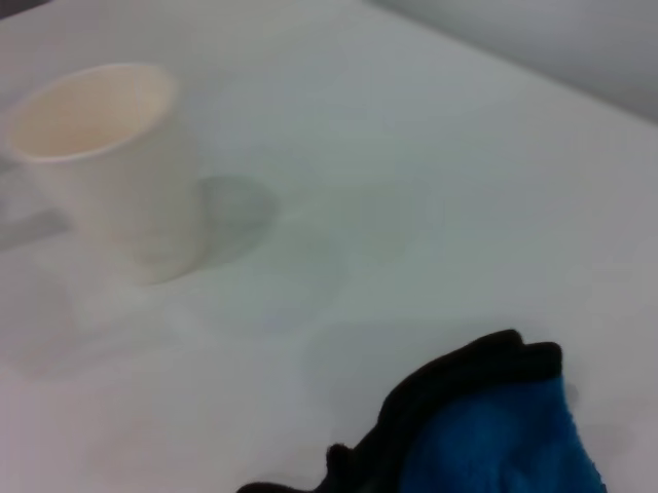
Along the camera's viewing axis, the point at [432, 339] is 0.234 m out.
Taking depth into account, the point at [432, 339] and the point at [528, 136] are 0.133 m apart.
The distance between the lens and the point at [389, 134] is 0.327 m.
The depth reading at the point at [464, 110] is 0.333 m.
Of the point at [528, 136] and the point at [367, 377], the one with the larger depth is the point at [528, 136].
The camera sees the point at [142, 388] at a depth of 0.235 m.
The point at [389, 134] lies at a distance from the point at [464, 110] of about 0.043 m.
